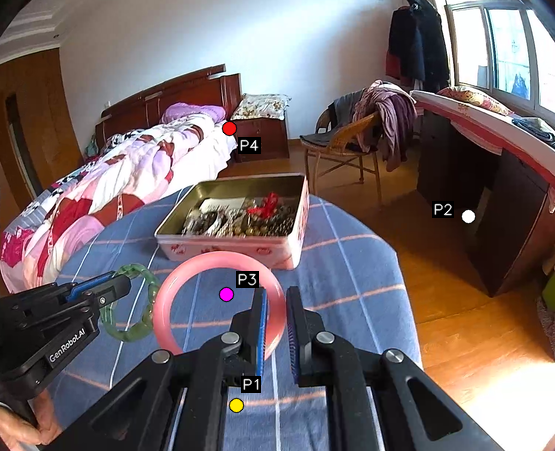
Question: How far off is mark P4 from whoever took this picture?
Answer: 196.6 centimeters.

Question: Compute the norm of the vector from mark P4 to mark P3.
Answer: 202.4 centimeters.

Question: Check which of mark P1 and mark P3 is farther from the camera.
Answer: Mark P3.

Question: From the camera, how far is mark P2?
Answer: 119.2 centimeters.

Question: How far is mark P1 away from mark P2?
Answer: 176.6 centimeters.

